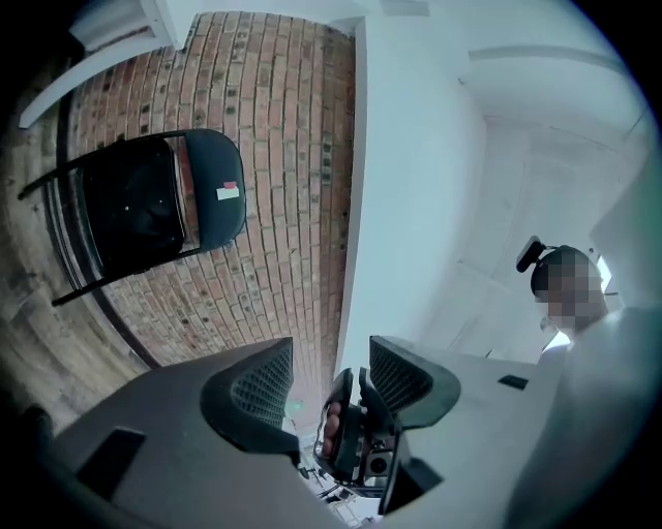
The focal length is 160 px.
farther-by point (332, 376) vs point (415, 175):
891 millimeters
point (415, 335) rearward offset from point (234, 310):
1185 millimeters
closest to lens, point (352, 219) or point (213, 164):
point (213, 164)
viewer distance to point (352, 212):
721 millimeters
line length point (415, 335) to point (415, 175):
2041 millimeters
